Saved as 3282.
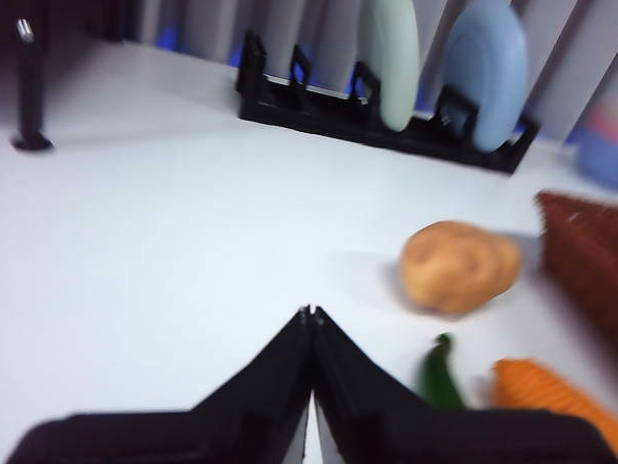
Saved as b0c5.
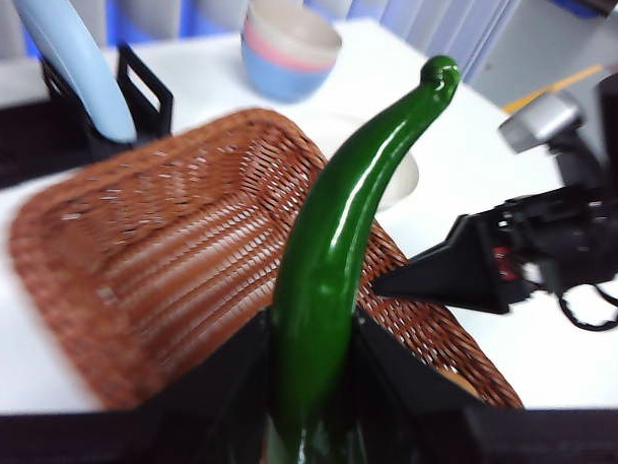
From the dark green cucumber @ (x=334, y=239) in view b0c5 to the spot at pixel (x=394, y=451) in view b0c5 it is 4.5 cm.
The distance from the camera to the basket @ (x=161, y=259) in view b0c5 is 37.6 cm.
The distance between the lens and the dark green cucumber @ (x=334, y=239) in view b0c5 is 10.6 cm.
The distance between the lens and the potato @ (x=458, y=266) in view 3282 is 30.1 cm.
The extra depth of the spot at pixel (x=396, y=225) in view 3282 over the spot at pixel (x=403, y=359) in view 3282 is 14.8 cm.
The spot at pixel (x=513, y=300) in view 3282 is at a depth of 39.1 cm.
